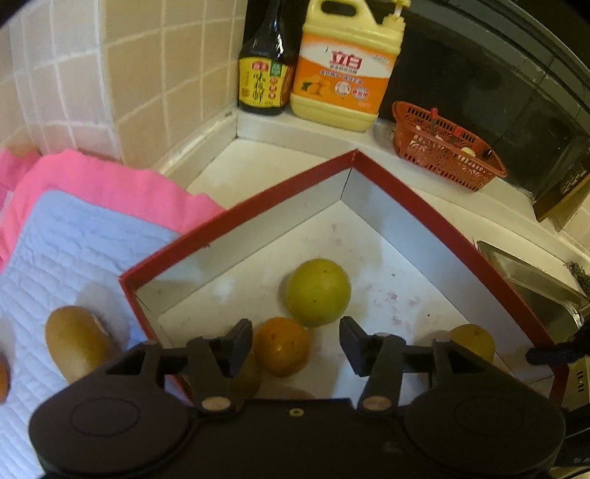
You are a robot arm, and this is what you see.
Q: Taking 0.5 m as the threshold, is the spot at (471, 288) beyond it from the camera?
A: no
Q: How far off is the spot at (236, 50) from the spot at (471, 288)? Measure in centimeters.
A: Going straight from the spot at (471, 288) to the spot at (236, 50) covers 42.9 cm.
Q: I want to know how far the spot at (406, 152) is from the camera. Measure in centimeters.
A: From the viewpoint of this photo, the spot at (406, 152) is 37.1 cm away.
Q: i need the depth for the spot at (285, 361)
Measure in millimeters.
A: The spot at (285, 361) appears at a camera distance of 163 mm.
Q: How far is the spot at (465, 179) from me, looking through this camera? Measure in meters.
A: Looking through the camera, the spot at (465, 179) is about 0.367 m away.
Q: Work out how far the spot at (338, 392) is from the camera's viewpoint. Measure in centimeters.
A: The spot at (338, 392) is at a depth of 17.9 cm.
